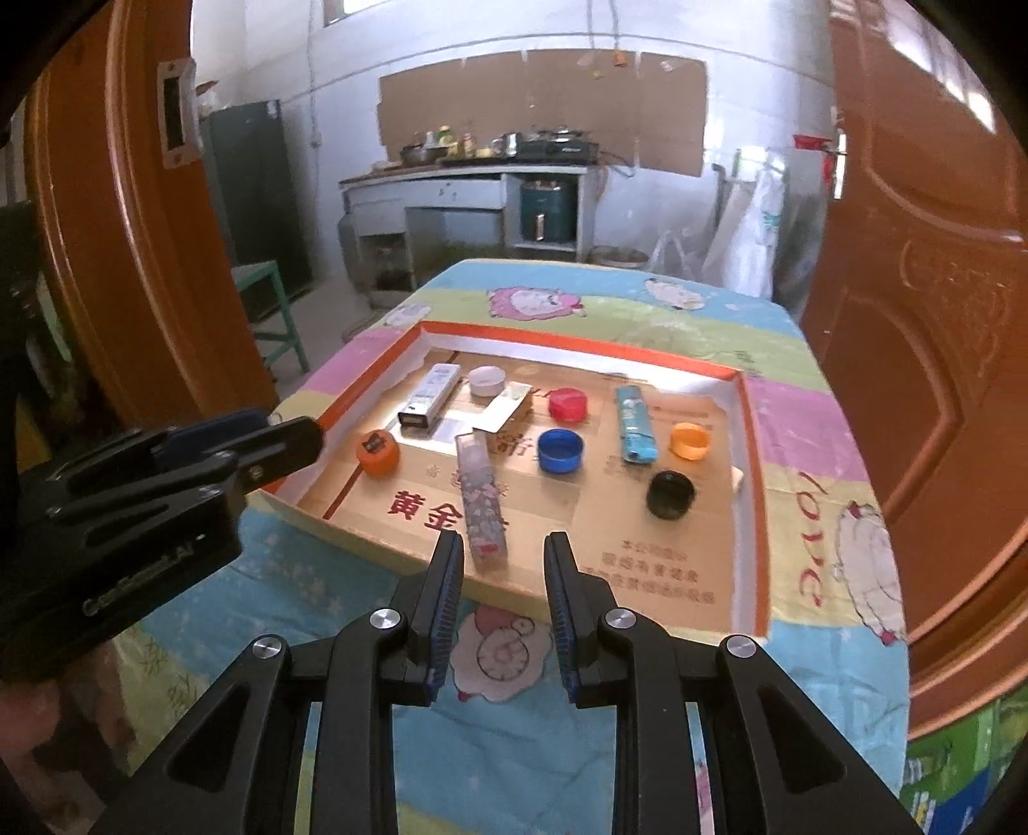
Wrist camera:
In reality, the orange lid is 3.1 cm wide.
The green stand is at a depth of 142.3 cm.
